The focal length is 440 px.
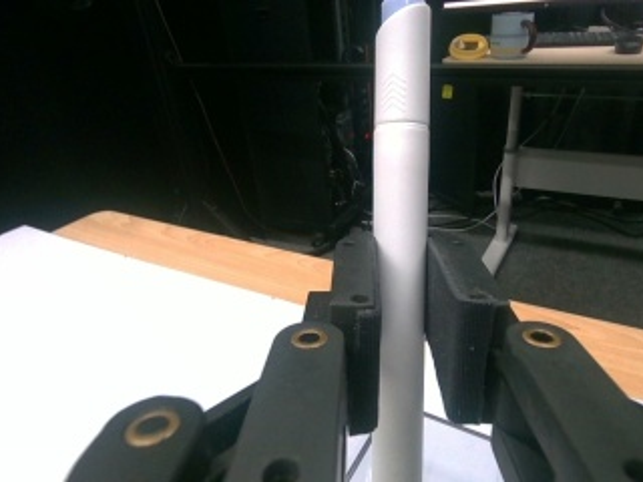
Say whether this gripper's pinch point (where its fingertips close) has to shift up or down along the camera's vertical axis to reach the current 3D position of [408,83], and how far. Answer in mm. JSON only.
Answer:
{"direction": "up", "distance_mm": 41}

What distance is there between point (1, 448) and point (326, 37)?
168.8cm

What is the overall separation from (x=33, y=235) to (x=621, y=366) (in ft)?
2.096

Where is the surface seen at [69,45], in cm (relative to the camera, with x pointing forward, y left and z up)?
(104.1, 57.6, 45.1)

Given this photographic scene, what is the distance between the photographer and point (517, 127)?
4.729 ft

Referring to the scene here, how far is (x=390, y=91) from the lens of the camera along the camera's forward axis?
0.311 ft

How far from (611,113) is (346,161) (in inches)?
41.01

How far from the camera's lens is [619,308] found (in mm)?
1346

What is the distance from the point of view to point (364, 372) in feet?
0.246

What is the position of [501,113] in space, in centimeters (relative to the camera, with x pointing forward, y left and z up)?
(174.4, -74.2, 52.6)

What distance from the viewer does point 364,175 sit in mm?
2046

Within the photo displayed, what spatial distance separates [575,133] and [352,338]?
188.3 cm

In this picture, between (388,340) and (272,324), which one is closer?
(388,340)

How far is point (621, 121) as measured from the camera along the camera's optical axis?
4.987 feet

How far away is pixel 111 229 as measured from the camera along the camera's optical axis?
598mm

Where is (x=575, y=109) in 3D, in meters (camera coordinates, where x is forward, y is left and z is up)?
(1.590, -0.970, 0.503)

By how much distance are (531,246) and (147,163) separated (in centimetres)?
145.1

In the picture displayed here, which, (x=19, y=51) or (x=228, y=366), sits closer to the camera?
(x=228, y=366)

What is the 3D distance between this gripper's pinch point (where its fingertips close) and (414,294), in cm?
1.6

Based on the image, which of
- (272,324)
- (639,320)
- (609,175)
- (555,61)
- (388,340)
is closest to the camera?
(388,340)

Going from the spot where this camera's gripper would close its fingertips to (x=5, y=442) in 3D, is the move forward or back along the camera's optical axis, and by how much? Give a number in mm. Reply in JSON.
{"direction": "forward", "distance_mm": 177}

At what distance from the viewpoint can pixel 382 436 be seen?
10.3 centimetres

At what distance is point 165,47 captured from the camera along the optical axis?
1.249 meters

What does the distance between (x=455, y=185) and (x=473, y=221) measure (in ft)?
0.601

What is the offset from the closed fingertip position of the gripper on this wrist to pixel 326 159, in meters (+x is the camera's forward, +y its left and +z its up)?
(1.493, -0.005, 0.305)

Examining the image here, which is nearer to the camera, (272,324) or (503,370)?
(503,370)

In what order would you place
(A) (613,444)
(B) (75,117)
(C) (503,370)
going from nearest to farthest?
(A) (613,444) < (C) (503,370) < (B) (75,117)
